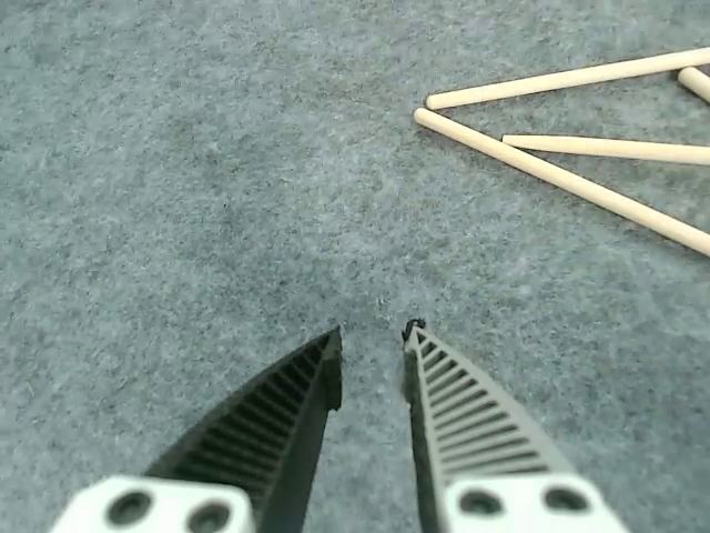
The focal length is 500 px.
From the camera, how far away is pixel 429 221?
178 mm

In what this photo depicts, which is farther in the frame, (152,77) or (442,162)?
(152,77)

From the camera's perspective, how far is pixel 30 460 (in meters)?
0.184

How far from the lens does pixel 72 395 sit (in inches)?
7.42

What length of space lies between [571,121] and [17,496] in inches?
9.45

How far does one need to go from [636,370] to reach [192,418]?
0.144 m

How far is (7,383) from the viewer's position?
19.6 centimetres

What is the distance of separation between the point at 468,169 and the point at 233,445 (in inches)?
5.10

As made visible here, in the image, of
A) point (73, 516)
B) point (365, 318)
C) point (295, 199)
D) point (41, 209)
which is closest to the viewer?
point (73, 516)

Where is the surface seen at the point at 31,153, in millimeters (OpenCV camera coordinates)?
(-150, -52, 233)

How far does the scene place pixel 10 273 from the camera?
21.4 centimetres

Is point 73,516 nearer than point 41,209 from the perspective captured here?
Yes

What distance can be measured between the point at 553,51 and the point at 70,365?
218 millimetres

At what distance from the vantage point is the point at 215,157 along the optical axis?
20.9 cm

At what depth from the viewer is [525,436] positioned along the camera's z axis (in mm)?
88

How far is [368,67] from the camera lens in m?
0.206

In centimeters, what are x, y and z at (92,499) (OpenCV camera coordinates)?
(-3.8, 3.4, 7.3)

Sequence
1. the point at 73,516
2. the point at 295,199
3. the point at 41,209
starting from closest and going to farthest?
the point at 73,516 < the point at 295,199 < the point at 41,209

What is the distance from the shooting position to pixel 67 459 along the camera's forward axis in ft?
0.593

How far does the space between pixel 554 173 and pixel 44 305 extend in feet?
0.661

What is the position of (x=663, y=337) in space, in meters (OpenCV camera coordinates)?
(0.092, 0.021, 0.150)

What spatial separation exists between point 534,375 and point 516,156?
74 millimetres

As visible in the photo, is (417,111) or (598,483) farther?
(417,111)
